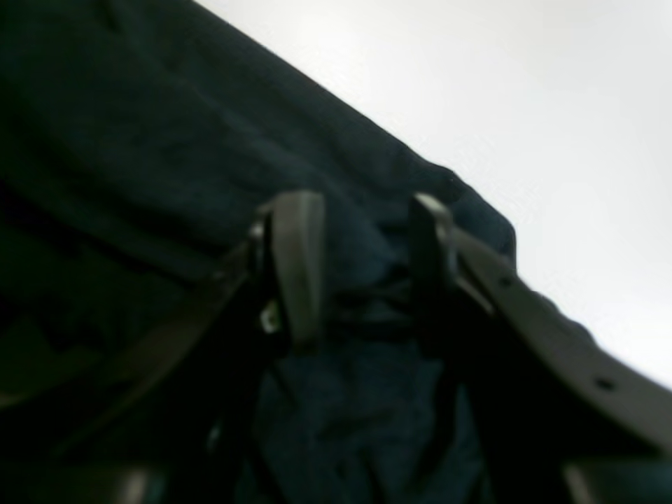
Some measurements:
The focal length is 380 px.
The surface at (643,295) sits 16.8 cm from the camera.
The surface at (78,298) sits 15.0 cm from the camera.
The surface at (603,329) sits 16.5 cm from the camera.
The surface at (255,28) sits 20.0 cm from the camera.
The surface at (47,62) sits 16.2 cm from the camera.
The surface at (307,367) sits 14.5 cm from the camera.
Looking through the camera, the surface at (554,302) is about 16.8 cm away.
